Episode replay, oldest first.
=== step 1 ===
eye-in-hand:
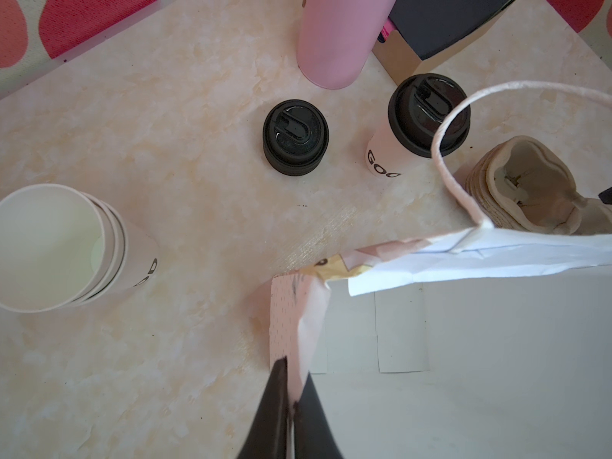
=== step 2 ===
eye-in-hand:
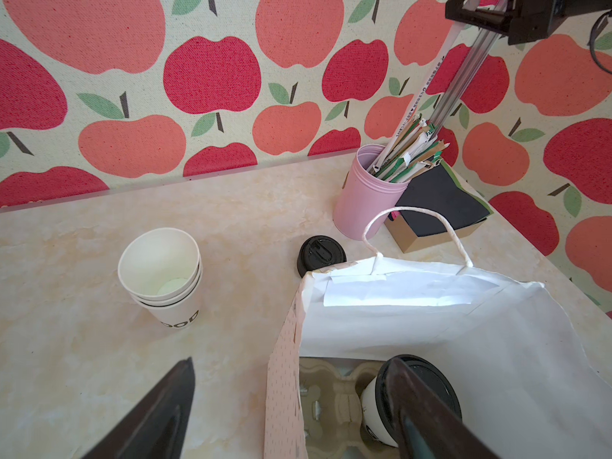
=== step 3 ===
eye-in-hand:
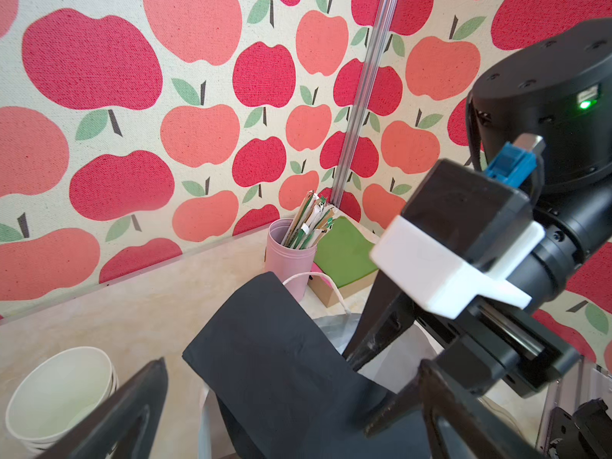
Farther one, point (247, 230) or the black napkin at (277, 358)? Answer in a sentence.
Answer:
When point (247, 230) and the black napkin at (277, 358) are compared by camera distance, the farther is point (247, 230).
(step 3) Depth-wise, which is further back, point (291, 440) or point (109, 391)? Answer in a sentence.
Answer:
When point (291, 440) and point (109, 391) are compared by camera distance, the farther is point (109, 391).
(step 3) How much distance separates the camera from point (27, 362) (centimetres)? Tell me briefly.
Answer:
Looking through the camera, point (27, 362) is about 39.2 cm away.
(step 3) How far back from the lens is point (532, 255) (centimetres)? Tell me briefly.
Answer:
The distance from the camera to point (532, 255) is 15.4 cm.
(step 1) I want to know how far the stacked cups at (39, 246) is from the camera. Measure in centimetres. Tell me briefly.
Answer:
The depth of the stacked cups at (39, 246) is 20.8 cm.
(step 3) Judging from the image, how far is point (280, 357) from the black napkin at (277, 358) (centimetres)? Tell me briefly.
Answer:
Point (280, 357) and the black napkin at (277, 358) are 0.2 cm apart.
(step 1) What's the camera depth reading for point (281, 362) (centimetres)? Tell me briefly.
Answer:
The depth of point (281, 362) is 8.9 cm.
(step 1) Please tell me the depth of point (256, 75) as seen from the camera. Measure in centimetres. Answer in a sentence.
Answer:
The estimated depth of point (256, 75) from the camera is 38.0 cm.
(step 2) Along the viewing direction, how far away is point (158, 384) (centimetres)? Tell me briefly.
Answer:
The distance from the camera to point (158, 384) is 7.6 cm.
